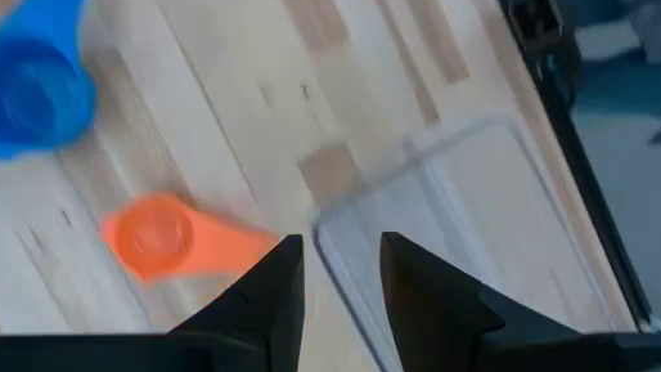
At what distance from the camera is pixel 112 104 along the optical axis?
1.030ft

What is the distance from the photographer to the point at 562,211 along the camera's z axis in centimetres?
40.5

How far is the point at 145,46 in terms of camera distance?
318 millimetres

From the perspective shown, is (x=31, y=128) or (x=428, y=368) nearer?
(x=428, y=368)

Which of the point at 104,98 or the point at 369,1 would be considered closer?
the point at 104,98

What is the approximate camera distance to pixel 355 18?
13.94 inches

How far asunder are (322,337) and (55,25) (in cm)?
31.0

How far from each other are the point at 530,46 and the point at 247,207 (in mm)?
282

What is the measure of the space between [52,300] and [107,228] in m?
0.09

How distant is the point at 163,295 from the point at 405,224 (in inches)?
8.32

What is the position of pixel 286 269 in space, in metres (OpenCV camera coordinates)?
(-0.009, 0.016, 0.081)

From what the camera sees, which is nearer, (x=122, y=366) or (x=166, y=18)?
(x=122, y=366)

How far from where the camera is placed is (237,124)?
336 millimetres

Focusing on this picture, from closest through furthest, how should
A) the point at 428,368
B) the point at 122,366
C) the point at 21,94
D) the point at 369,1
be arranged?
the point at 122,366
the point at 428,368
the point at 21,94
the point at 369,1

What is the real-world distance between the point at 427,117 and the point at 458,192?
0.07 metres

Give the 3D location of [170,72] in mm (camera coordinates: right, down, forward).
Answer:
(-128, -90, 323)

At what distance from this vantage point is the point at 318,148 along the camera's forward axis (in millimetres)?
351

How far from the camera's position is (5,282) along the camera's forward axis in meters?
0.30

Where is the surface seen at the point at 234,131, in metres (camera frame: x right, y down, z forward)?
(-0.079, -0.044, 0.336)

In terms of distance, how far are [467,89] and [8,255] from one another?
402 millimetres

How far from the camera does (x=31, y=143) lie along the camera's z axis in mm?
268

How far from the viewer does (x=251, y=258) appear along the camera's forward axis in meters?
0.33

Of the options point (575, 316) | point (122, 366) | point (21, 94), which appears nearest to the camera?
point (122, 366)
